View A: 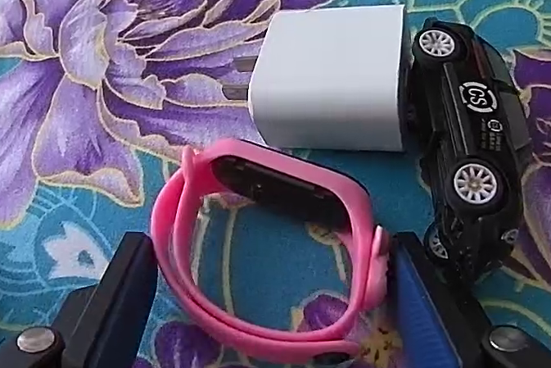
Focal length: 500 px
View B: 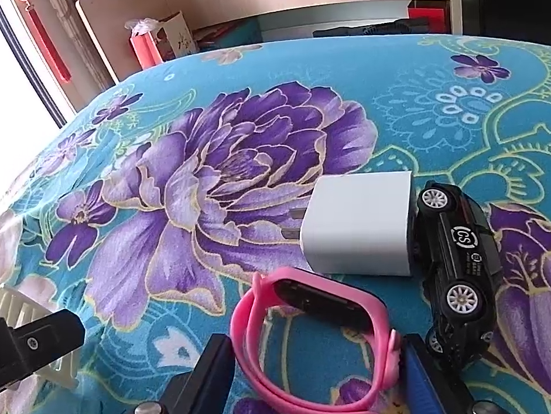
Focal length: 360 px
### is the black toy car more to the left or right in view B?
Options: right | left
right

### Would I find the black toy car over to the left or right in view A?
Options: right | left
right

